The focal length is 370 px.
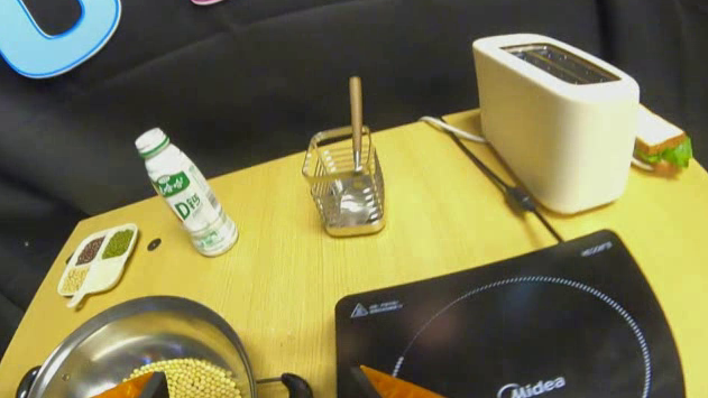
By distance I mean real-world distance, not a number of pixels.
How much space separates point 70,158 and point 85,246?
0.257 meters

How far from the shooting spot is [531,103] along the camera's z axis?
337 mm

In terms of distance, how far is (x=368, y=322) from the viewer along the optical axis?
281mm

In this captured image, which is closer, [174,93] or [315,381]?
[315,381]

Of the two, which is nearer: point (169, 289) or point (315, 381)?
point (315, 381)

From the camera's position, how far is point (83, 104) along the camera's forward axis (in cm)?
54.8

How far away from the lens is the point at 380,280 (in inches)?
14.74

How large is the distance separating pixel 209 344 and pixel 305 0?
2.050ft

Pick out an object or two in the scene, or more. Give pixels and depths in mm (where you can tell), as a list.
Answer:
- wooden stick [357,116]: 436 mm
- pot [107,346]: 287 mm
- sandwich [662,139]
- small bottle [191,195]: 400 mm
- cooktop [521,346]: 228 mm
- white toaster [553,119]

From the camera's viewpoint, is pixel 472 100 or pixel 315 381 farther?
pixel 472 100

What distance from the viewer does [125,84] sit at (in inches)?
21.80

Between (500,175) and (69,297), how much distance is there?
702 mm

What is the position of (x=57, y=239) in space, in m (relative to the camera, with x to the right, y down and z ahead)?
(-0.733, 0.109, 0.671)

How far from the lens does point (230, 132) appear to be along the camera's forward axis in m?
0.680

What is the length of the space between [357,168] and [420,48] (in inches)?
17.07

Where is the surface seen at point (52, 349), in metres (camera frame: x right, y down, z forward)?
(-0.435, 0.260, 0.349)

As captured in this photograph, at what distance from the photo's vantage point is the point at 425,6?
1.994 feet

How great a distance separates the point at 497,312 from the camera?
0.845 feet
